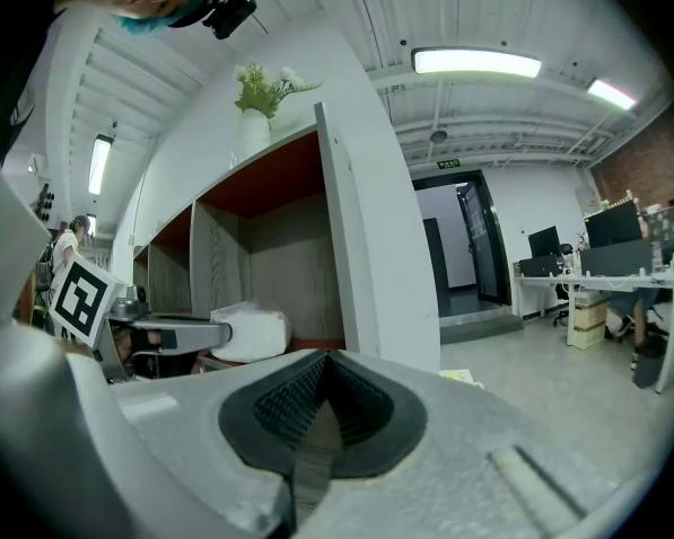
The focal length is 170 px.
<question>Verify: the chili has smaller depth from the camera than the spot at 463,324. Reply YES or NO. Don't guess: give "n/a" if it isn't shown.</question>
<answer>n/a</answer>
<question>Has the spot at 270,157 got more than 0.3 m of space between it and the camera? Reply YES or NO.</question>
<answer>NO.</answer>
